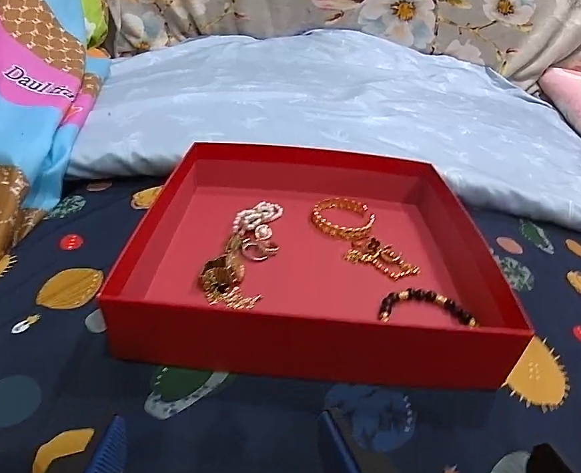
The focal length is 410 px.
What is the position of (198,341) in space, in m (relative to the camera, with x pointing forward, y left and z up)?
(0.203, 0.047, -0.054)

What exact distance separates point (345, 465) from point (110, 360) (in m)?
0.177

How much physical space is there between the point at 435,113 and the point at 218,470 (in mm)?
651

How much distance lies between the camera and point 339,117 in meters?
0.534

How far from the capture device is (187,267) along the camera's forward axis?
0.297 metres

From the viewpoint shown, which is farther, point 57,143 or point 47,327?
point 57,143

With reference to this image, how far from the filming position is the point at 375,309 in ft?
0.910

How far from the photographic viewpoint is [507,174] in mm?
460

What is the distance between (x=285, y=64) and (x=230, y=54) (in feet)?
0.475

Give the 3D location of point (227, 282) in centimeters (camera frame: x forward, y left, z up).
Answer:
(27.9, 4.3, -3.2)

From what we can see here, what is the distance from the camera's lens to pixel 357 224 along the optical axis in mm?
368

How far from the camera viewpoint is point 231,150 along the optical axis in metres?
0.394

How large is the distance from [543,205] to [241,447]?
17.12 inches

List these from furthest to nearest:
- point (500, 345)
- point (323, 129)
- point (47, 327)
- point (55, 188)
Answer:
point (323, 129) → point (55, 188) → point (47, 327) → point (500, 345)

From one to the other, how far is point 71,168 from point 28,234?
0.315 feet

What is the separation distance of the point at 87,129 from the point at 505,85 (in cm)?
110.3

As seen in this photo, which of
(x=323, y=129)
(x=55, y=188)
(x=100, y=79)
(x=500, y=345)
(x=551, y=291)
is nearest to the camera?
(x=500, y=345)

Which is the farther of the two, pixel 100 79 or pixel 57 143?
pixel 100 79

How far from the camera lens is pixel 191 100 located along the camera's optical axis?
544mm

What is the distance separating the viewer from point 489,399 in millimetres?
216

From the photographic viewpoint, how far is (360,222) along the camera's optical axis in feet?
1.225

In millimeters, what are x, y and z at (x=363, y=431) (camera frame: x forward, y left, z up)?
(190, -40, -96)
